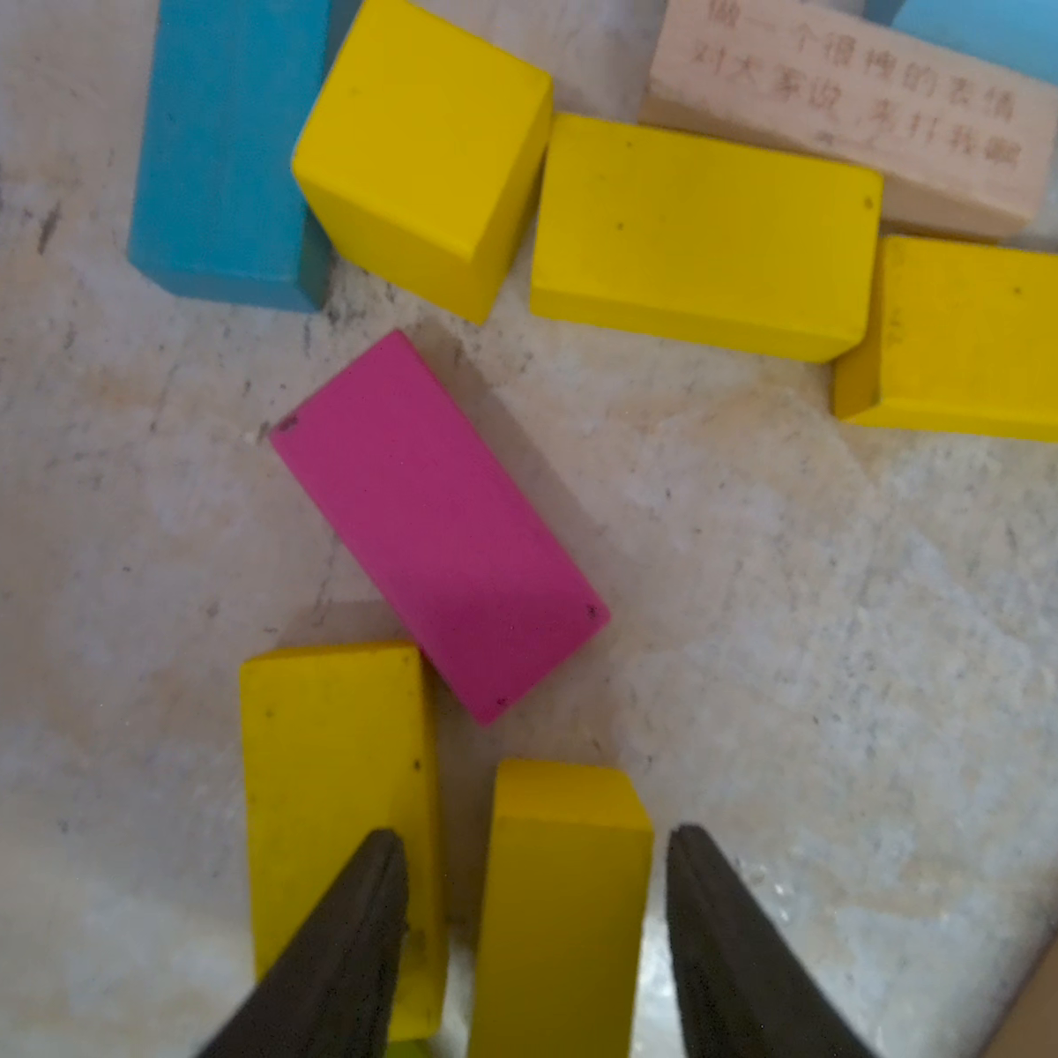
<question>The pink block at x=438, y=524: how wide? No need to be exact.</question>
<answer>1 inch</answer>
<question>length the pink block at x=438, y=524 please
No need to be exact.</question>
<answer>2 inches</answer>
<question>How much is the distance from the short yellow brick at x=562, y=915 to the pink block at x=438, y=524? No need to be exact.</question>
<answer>2 inches</answer>
